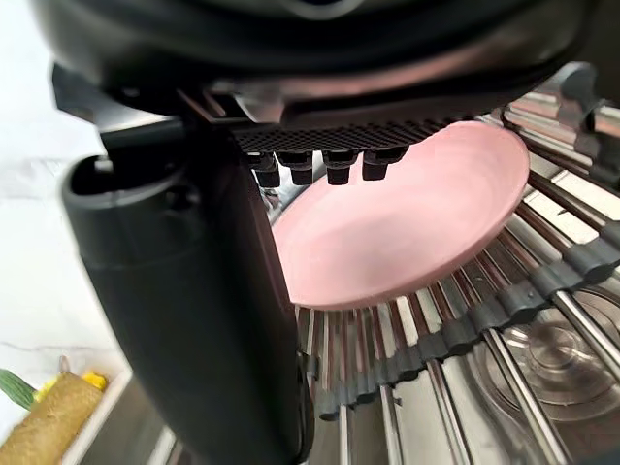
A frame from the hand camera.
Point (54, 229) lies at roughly 52.5 cm from the camera.
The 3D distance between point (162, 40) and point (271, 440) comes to 8.3 cm.
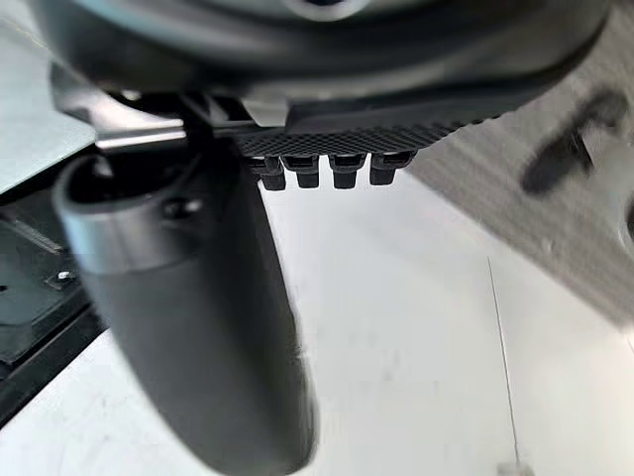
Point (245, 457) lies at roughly 7.4 cm from the camera.
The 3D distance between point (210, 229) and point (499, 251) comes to 69.8 cm.
